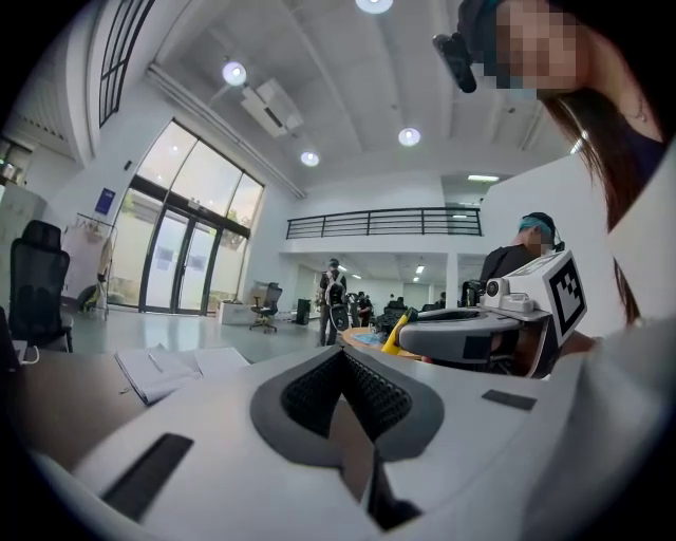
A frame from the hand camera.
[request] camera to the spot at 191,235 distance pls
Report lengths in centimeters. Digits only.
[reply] 289.3
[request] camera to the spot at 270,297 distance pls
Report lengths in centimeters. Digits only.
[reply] 358.2
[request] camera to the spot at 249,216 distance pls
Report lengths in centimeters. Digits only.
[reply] 440.7
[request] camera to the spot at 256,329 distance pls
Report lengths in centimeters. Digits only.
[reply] 341.3
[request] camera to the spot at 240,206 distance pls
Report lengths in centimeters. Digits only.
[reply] 406.8
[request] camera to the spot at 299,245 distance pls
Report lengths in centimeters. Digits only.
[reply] 499.8
